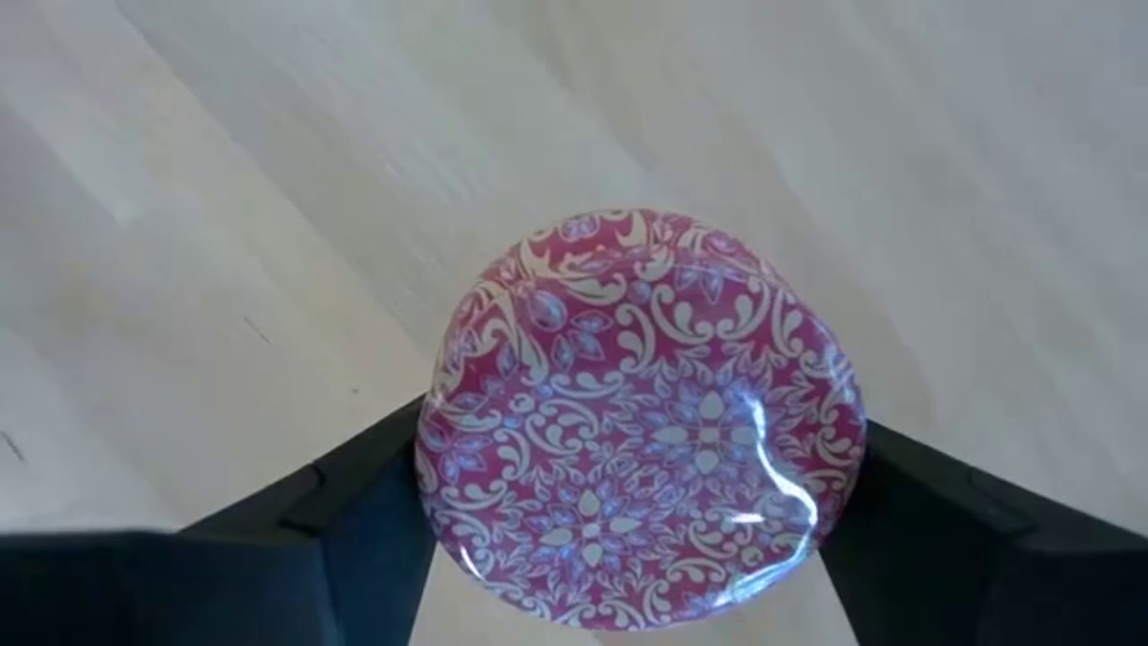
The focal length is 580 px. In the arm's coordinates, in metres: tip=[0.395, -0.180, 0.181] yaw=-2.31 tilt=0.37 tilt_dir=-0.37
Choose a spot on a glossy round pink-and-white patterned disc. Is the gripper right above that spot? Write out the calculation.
Glossy round pink-and-white patterned disc: pixel (641, 417)
Spot straight below the gripper: (627, 417)
Offset right in the picture ≈ 0.004 m
Offset up in the picture ≈ 0.006 m
Picture right, in the arm's axes = (cos(yaw), sin(yaw)) = (cos(-2.31), sin(-2.31)) = (-0.674, -0.739)
Picture up, in the arm's axes = (-sin(yaw), cos(yaw)) = (0.739, -0.674)
Move = offset right × picture right + offset up × picture up = 0.004 × (-0.674, -0.739) + 0.006 × (0.739, -0.674) = (0.002, -0.007) m
New position = tip + move = (0.395, -0.180) + (0.002, -0.007) = (0.397, -0.187) m
Distance to move = √(0.002² + (-0.007)²) = 0.007 m
Lined up (within 0.02 m)? 0.007 < 0.02, so yes
